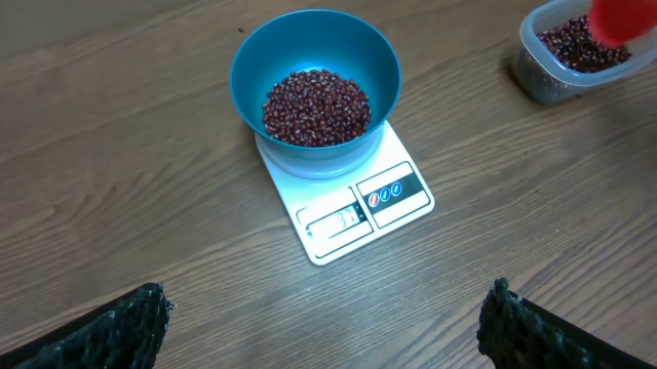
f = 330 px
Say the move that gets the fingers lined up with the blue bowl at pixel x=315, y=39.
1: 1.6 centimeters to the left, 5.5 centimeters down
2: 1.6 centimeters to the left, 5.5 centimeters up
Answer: 2
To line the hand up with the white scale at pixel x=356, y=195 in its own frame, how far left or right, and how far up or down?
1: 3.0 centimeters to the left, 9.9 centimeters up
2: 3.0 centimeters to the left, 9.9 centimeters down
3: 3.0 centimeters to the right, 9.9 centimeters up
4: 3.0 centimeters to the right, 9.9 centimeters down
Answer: 4
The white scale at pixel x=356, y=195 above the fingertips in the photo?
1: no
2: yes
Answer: 2
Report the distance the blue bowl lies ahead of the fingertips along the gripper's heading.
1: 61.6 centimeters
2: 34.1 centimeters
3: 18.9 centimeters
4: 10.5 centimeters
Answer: 2
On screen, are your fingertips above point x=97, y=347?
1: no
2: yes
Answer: 2
